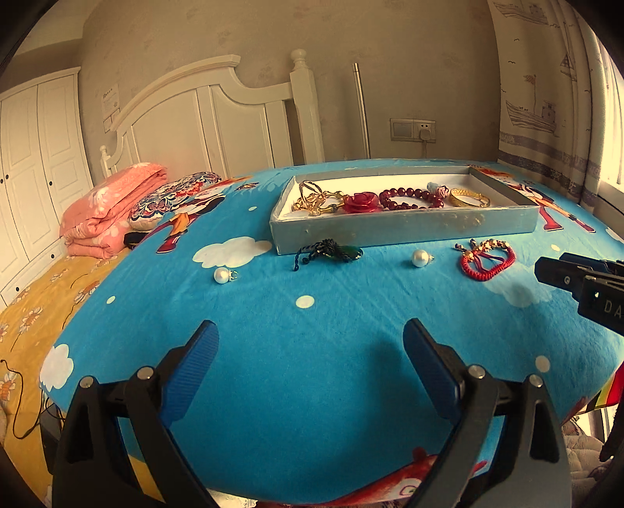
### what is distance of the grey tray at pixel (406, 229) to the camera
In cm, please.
20cm.

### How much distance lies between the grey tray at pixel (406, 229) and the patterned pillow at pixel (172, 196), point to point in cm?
71cm.

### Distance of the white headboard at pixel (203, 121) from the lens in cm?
89cm.

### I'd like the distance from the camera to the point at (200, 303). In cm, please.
18cm.

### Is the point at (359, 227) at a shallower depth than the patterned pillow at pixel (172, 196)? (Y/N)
Y.

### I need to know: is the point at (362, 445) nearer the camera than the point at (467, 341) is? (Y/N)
Y.

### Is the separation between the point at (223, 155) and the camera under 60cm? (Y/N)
N.

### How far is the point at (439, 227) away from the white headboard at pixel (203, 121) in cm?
109cm.

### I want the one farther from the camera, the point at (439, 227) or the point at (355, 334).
The point at (439, 227).

